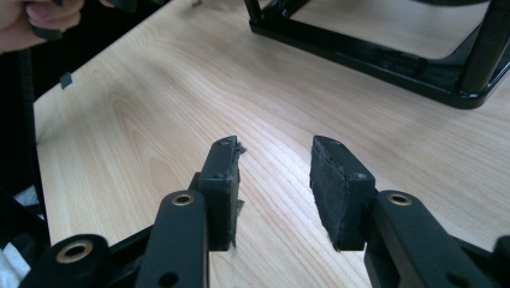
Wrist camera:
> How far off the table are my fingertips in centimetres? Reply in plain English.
The tips are 9.5 cm up.
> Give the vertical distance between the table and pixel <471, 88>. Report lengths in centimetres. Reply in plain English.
Its height is 1.7 cm.
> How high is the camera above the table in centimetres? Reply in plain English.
The camera is at 18.9 cm.
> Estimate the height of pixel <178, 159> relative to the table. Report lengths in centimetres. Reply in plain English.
Its height is 0.0 cm.
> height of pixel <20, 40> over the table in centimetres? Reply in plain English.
It's 11.5 cm up.
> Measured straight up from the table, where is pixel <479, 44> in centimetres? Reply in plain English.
Its height is 5.2 cm.
